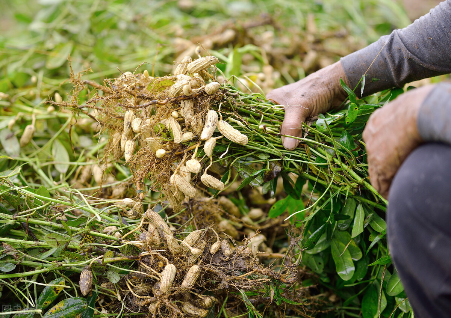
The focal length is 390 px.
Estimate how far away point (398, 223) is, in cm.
32.2
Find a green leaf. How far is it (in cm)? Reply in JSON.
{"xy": [342, 259], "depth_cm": 48.9}
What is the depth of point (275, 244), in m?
0.599
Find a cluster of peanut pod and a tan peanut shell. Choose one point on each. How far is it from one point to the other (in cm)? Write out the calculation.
Cluster of peanut pod: at (180, 127), depth ≈ 43.3 cm
Tan peanut shell: at (232, 133), depth ≈ 43.0 cm
Gap in the image plane ≈ 5.8 cm
Depth gap = 43.3 - 43.0 = 0.3 cm
Total distance = √(gap in the image plane² + depth gap²) = √(5.8² + 0.3²) = 5.8 cm
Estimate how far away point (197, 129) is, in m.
0.437
